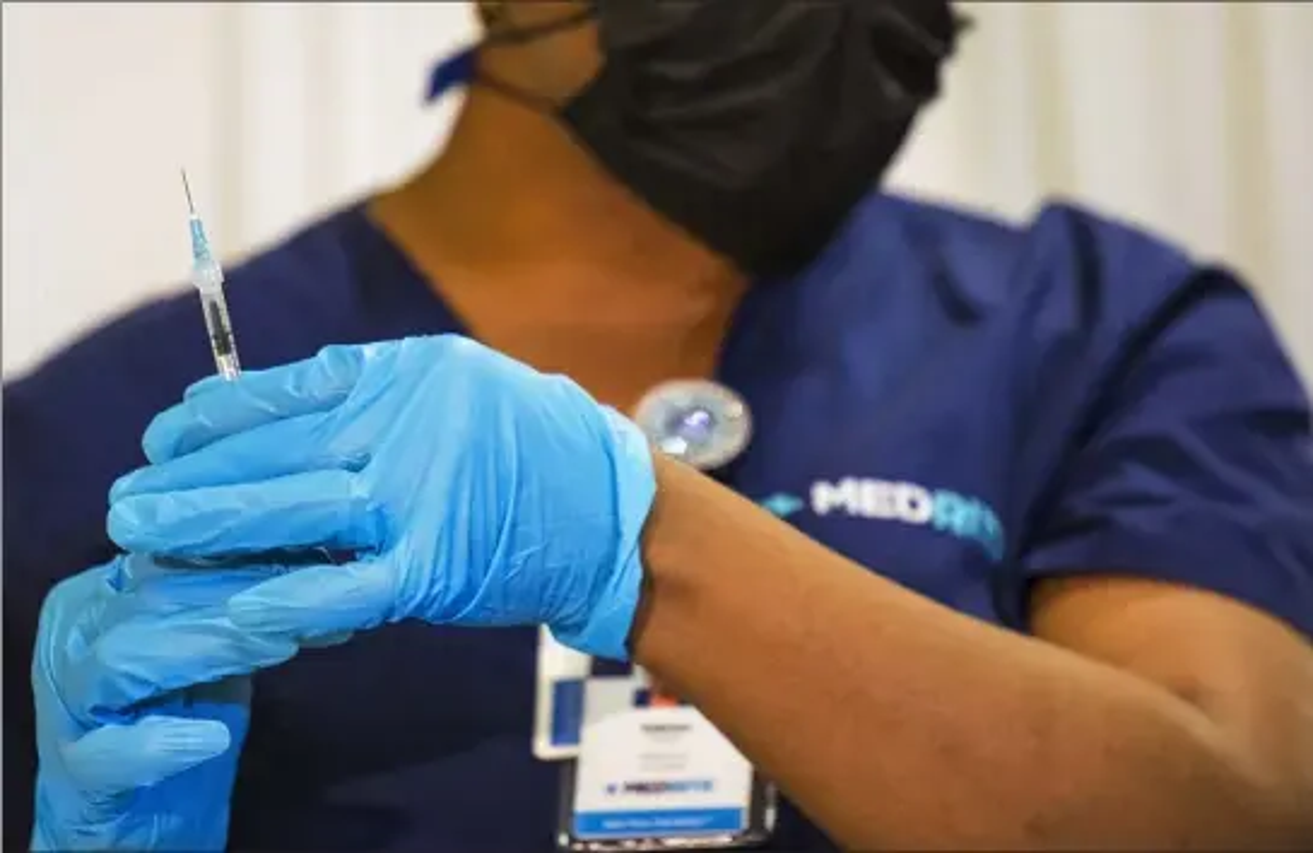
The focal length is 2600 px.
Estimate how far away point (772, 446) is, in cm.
98.7
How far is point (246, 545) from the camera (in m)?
0.757
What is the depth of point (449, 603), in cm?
77.0
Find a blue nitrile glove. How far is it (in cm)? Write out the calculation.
Location: (403, 490)
Edges: (128, 475), (644, 519)
Size in the image = √((644 - 128)² + (519 - 475)²) = 518 px
True size ≈ 15.3 cm
Depth = focal length · true size / size in the image = 2600 · 15.3 / 518 = 76.8 cm
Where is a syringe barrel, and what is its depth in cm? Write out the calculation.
Location: (220, 331)
Edges: (208, 287), (232, 377)
Size in the image = √((232 - 208)² + (377 - 287)²) = 93 px
True size ≈ 2.8 cm
Depth = focal length · true size / size in the image = 2600 · 2.8 / 93 = 78.3 cm
